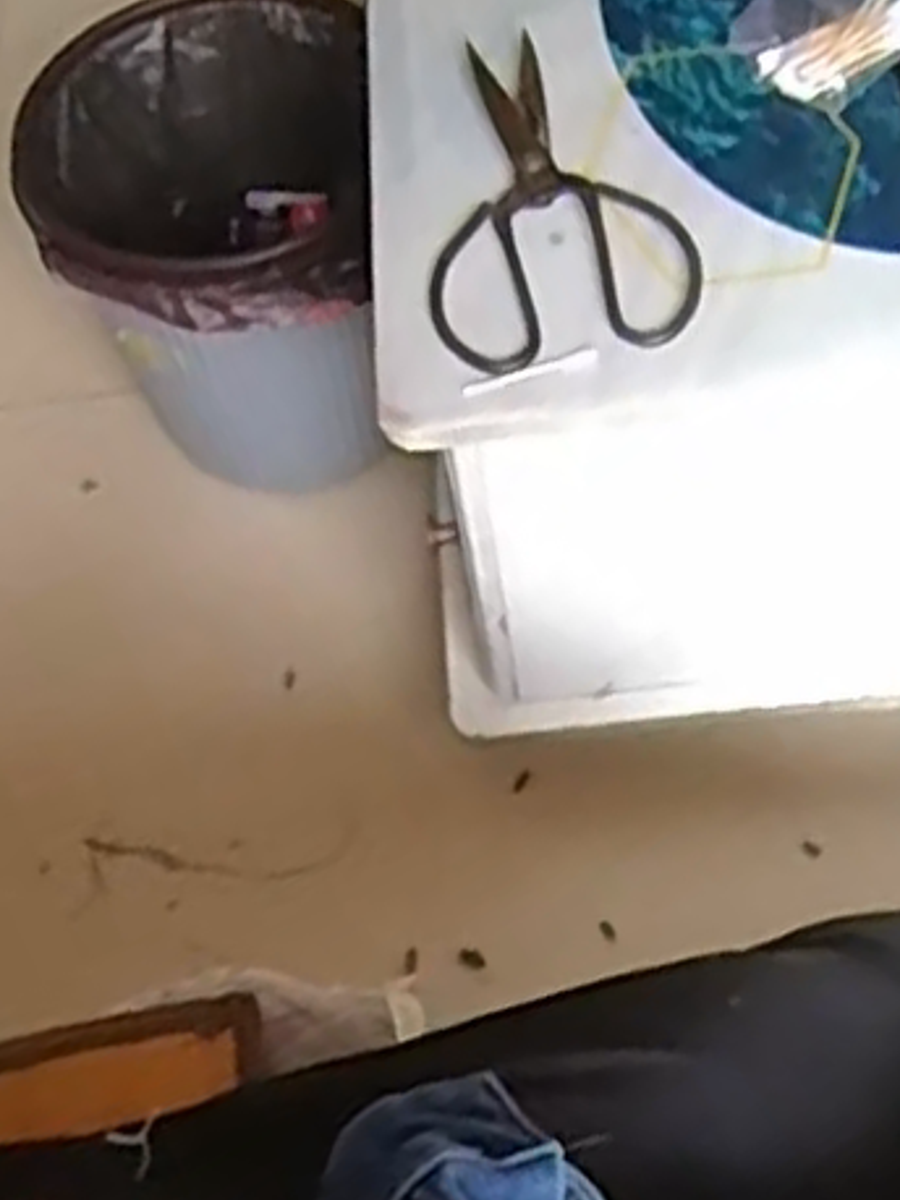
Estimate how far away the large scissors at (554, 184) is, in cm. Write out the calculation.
Edge pixels: (522, 32), (522, 373)
Real size across the view ≈ 15.5 cm
Apparent size = 373 − 32 = 341 px
Focal length ≈ 1570 px
Distance = focal length × real size / apparent size = 1570 × 15.5 / 341 = 71.4 cm
